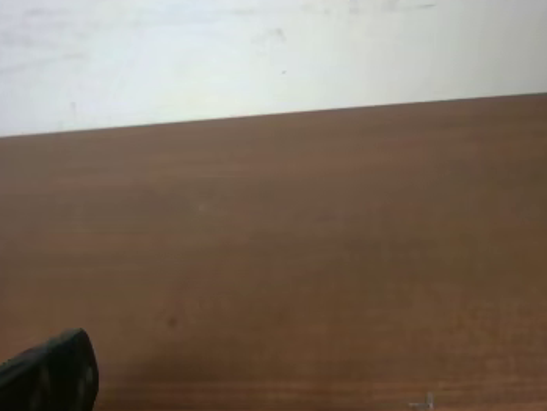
> Distance of the spot at pixel (325,43) from the lens? No need to be exact.
23 inches.
> Which of the spot at pixel (312,57) or the spot at pixel (39,253) is the shorter distance from the camera?
The spot at pixel (39,253).
> Can you tell how much farther the camera is from the spot at pixel (58,107) than from the spot at pixel (522,283)? No need to be exact.
13 inches.
